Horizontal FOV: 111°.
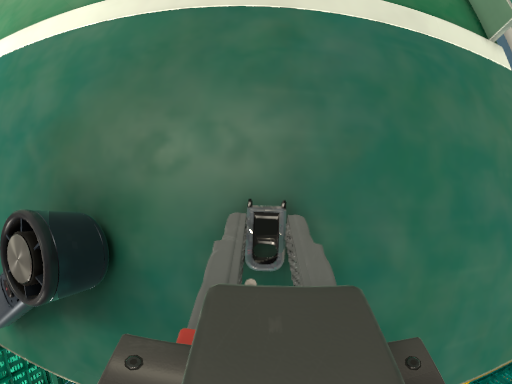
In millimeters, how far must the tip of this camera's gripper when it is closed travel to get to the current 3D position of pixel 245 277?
37

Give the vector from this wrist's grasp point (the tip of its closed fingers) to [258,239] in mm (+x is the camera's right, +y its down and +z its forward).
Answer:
(-5, 9, 1)

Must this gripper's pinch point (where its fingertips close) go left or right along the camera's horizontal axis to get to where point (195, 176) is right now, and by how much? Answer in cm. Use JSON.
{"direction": "left", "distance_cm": 4.8}

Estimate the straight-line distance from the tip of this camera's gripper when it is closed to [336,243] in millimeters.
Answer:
50

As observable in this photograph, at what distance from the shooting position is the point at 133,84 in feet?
0.624

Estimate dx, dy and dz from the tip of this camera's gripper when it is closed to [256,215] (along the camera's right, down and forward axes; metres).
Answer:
(-0.006, -0.006, 0.003)

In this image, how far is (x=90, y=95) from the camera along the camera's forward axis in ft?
0.622

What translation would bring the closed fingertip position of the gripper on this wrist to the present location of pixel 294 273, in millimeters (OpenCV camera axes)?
(11, 16, -50)

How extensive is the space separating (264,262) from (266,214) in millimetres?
31

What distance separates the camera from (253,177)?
178 millimetres

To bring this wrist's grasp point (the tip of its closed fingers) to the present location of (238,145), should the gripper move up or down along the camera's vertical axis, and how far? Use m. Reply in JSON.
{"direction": "up", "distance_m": 0.054}

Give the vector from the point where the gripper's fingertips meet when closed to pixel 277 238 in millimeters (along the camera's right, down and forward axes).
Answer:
(7, 8, 1)

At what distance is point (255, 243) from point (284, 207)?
30 millimetres

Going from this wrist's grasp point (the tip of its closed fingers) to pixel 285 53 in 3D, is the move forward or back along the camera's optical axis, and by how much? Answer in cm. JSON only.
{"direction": "forward", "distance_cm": 2.7}

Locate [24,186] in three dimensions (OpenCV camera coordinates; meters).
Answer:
(-0.213, -0.005, 0.177)

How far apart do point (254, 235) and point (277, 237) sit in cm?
1.5

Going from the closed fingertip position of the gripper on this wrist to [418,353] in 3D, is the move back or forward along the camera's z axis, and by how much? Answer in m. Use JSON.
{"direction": "back", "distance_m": 0.117}

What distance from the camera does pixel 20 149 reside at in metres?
0.183

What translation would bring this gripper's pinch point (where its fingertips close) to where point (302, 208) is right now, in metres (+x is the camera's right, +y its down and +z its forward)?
(0.025, -0.011, 0.008)

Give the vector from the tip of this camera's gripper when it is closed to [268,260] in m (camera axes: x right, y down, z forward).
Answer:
(0.001, 0.023, -0.001)
